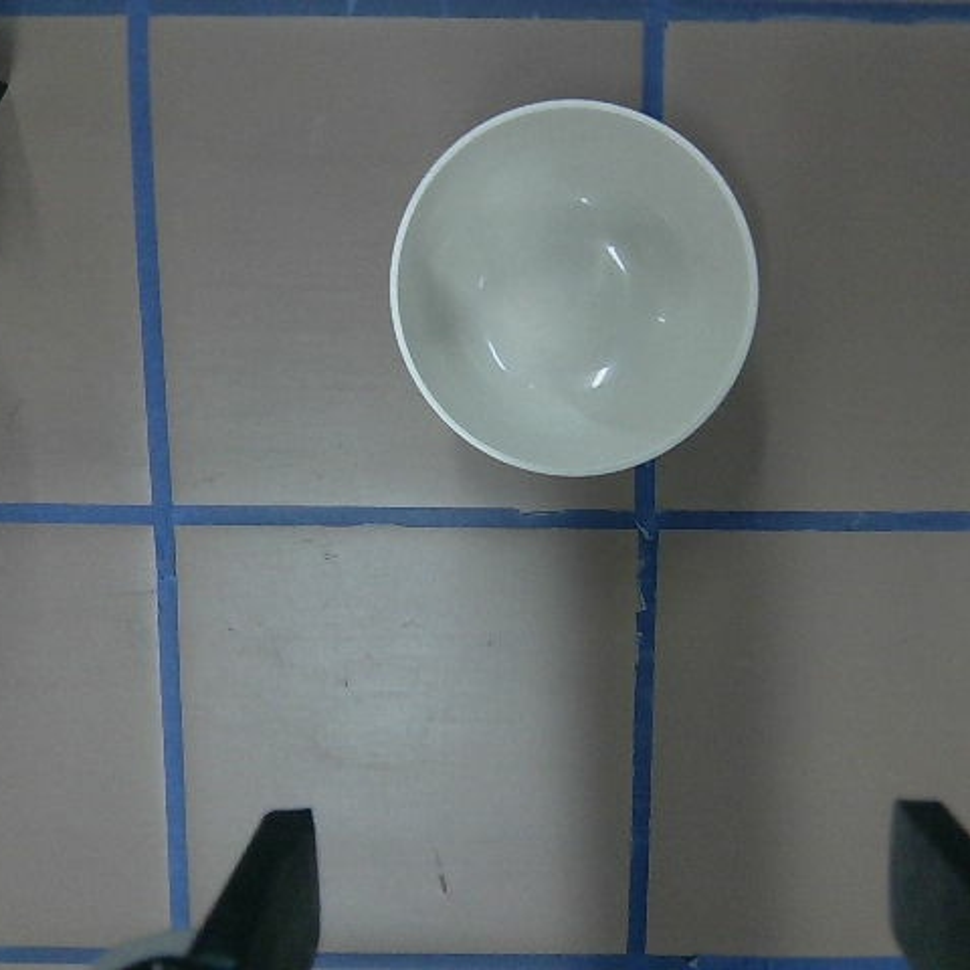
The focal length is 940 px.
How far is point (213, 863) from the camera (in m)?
0.49
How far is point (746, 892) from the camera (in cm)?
49.8
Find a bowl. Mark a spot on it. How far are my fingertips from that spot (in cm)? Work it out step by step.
Where the fingertips would meet: pixel (597, 824), depth ≈ 16.0 cm
Bowl: pixel (574, 267), depth ≈ 45.4 cm
Forward = object depth − fingertip depth = 45.4 − 16.0 = 29.4 cm
Right of the fingertips ≈ 1.2 cm
Down from the fingertips ≈ -16.5 cm
Distance = √(forward² + right² + down²) = √(29.4² + 1.2² + (-16.5)²) = 33.7 cm
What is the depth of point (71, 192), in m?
0.44
